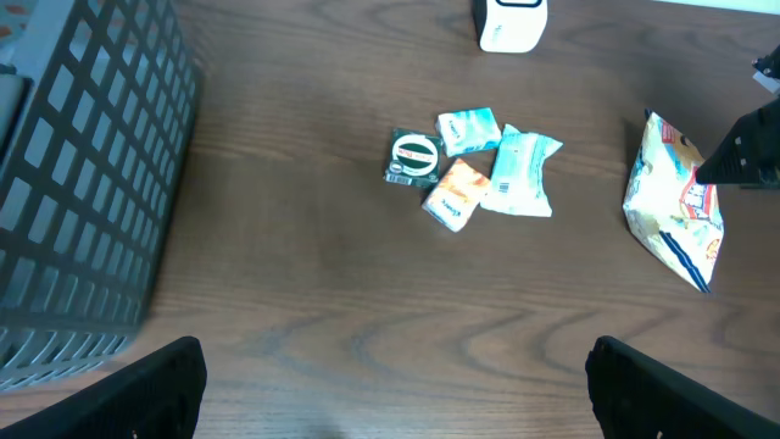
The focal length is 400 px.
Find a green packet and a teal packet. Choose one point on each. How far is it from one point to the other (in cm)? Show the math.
Green packet: pixel (412, 166), depth ≈ 47.5 cm
Teal packet: pixel (469, 132), depth ≈ 49.5 cm
Difference in the image plane ≈ 8.6 cm
Depth difference = 49.5 − 47.5 = 2.0 cm
Distance = √(difference in the image plane² + depth difference²) = √(8.6² + 2.0²) = 8.8 cm
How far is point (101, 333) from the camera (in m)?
0.302
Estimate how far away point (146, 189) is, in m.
0.347
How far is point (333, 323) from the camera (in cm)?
42.4
